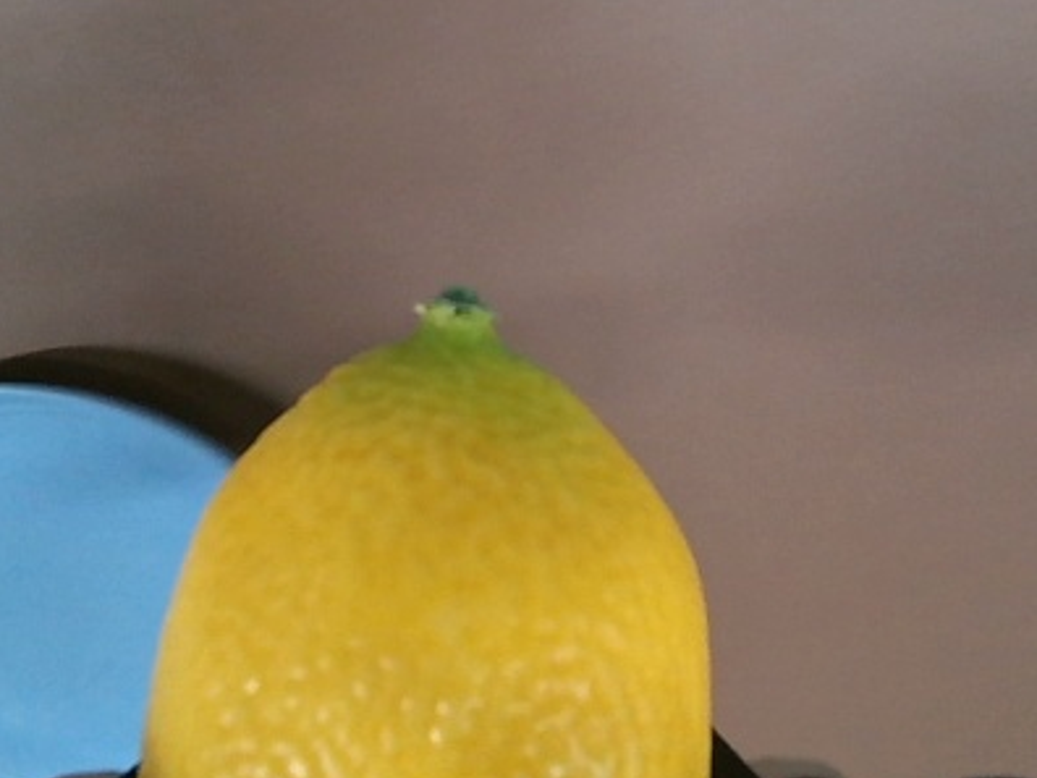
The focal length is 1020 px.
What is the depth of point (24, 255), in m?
0.30
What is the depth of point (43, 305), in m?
0.31
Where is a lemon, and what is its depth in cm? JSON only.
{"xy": [428, 711], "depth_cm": 8.5}
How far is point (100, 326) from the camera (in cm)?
31.0
